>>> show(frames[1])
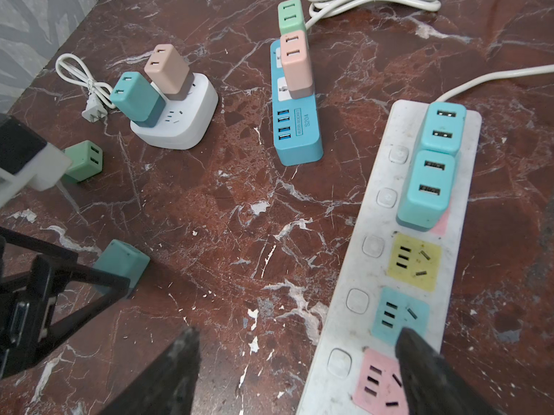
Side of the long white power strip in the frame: right.
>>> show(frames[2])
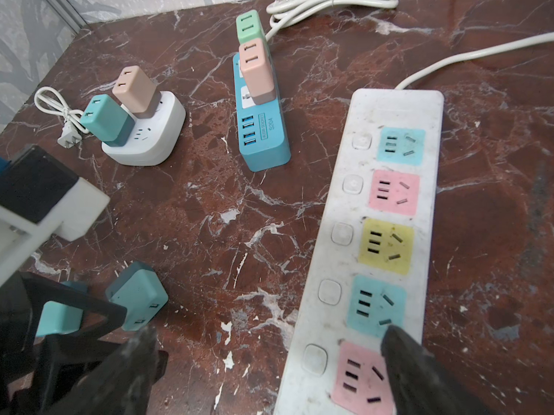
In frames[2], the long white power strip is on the right.
